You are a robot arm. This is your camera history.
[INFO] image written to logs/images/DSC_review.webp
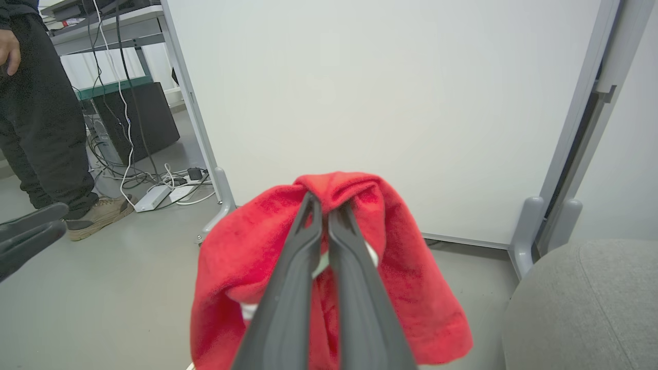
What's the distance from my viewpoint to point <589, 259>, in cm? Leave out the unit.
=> 31.1
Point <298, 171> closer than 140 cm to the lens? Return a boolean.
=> true
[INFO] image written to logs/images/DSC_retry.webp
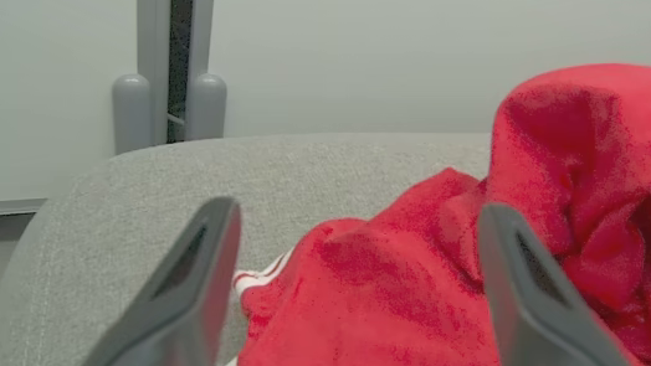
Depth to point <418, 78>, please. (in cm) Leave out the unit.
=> 71.3
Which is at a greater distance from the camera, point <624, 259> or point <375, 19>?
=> point <375, 19>
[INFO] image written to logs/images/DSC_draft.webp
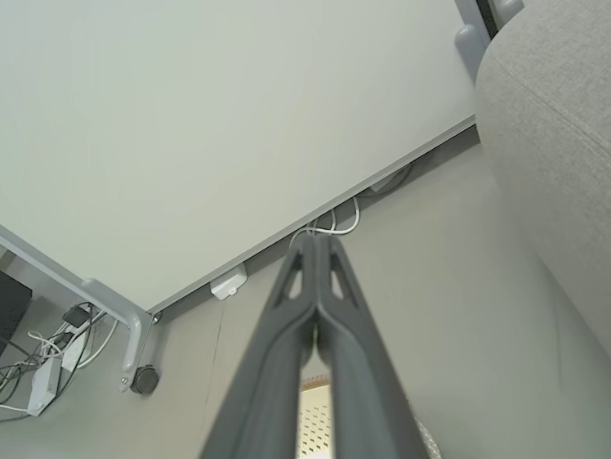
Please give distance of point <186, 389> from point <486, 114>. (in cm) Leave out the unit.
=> 77.9
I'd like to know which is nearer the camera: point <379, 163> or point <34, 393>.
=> point <379, 163>
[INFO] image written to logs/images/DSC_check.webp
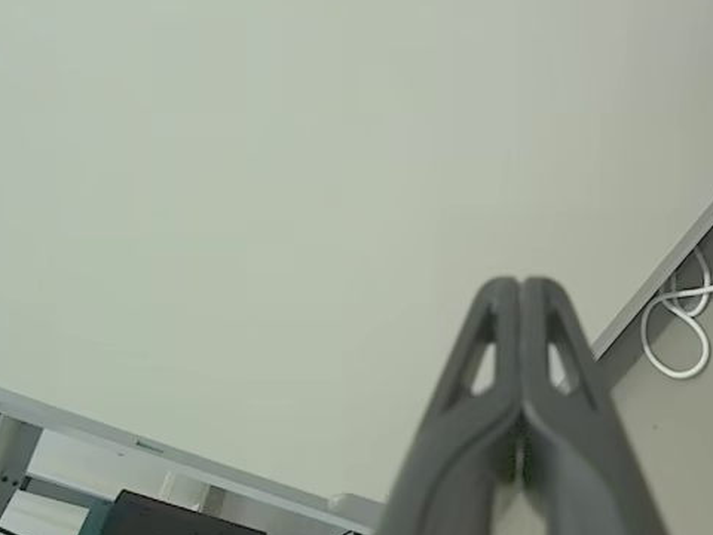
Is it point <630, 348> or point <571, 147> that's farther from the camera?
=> point <630, 348>
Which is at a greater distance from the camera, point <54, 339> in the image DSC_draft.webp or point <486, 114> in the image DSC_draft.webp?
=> point <54, 339> in the image DSC_draft.webp
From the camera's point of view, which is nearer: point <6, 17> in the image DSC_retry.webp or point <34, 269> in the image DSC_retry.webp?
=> point <34, 269> in the image DSC_retry.webp
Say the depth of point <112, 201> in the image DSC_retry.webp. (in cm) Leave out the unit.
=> 35.2
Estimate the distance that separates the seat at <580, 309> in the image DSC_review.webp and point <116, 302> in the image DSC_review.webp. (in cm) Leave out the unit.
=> 103.4
